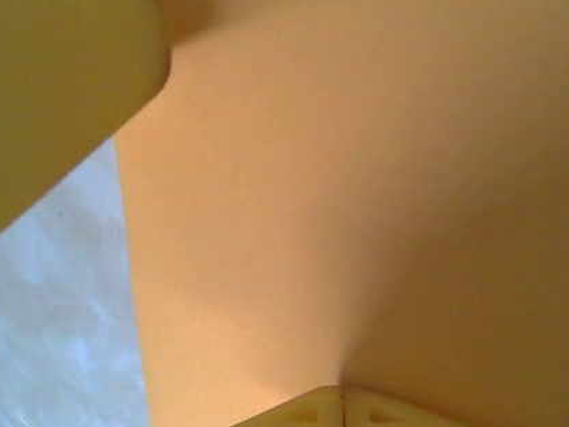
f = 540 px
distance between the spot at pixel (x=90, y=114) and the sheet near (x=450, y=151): 4 centimetres.
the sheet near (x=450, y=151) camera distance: 6 centimetres.
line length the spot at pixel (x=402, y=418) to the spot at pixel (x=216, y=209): 5 centimetres.
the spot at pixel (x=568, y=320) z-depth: 6 centimetres.
